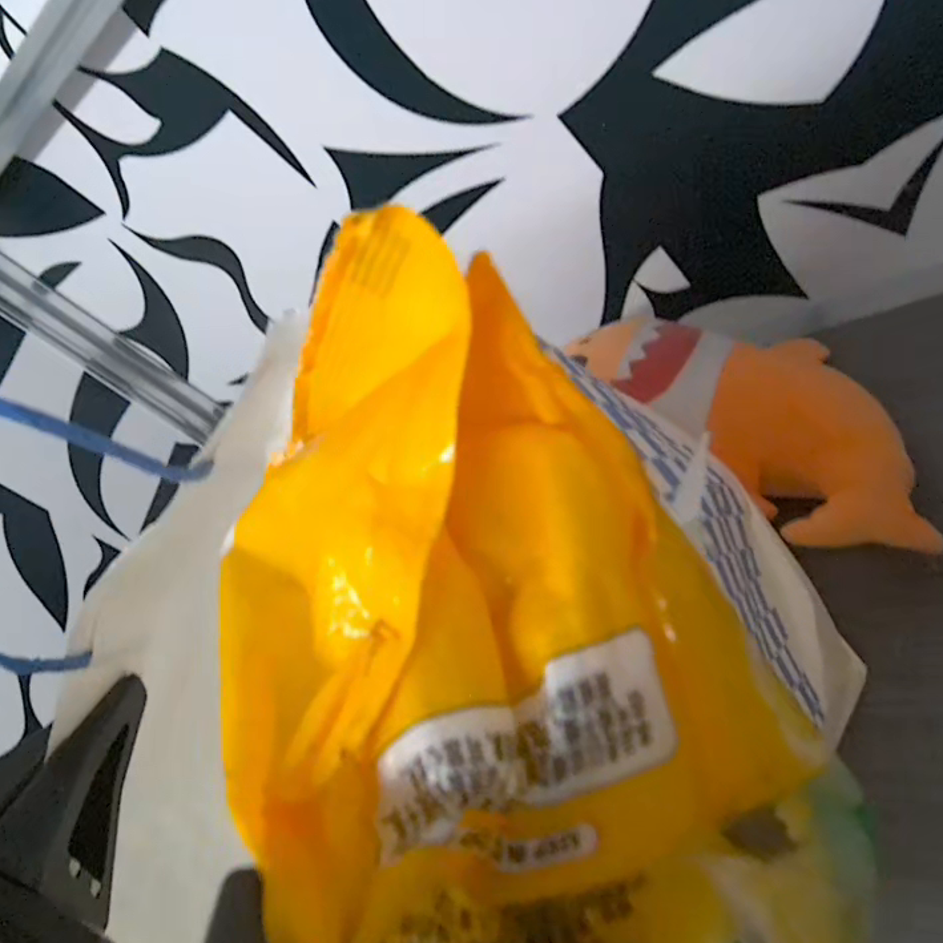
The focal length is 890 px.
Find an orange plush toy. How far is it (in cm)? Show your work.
Location: (808, 438)
Edge pixels: (661, 320), (933, 552)
Size in pixels = √((933 - 661)² + (552 - 320)²) = 358 px
True size ≈ 16.6 cm
Depth = focal length · true size / size in pixels = 890 · 16.6 / 358 = 41.3 cm
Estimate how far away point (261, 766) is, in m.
0.090
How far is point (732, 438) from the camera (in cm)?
44.0
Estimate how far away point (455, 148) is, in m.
0.523
